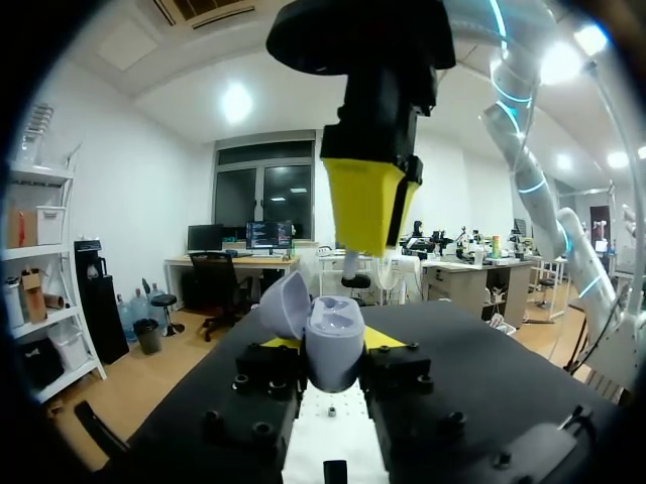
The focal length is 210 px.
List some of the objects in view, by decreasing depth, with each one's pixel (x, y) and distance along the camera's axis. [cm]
1. computer monitor: [230, 232]; 295.7 cm
2. computer monitor: [259, 235]; 243.5 cm
3. computer monitor: [204, 237]; 241.9 cm
4. wooden desk: [174, 266]; 223.6 cm
5. black office chair: [216, 278]; 167.3 cm
6. black stool: [164, 300]; 156.9 cm
7. wooden desk: [464, 284]; 135.0 cm

